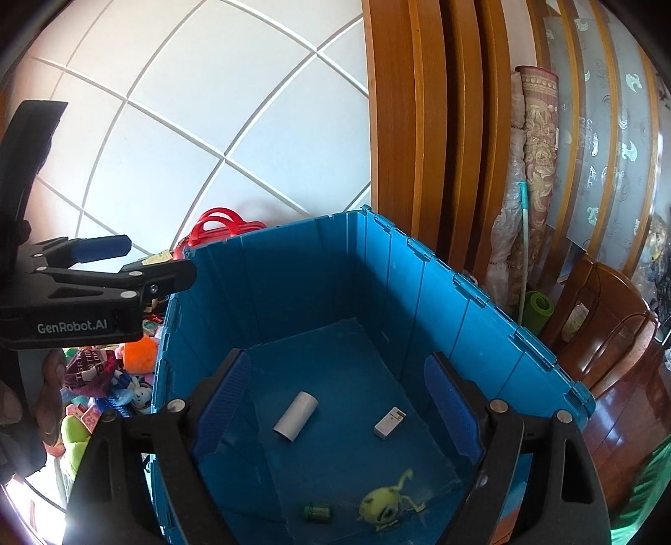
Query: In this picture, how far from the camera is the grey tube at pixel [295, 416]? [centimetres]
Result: I'd say 42.3 centimetres.
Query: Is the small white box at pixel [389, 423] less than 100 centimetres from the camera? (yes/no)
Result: Yes
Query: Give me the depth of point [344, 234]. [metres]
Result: 0.572 metres, roughly.
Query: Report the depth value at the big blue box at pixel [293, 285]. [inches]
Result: About 23.1 inches.
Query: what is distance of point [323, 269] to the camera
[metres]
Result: 0.596 metres or so.
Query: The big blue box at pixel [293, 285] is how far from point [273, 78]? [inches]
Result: They're about 22.9 inches apart.
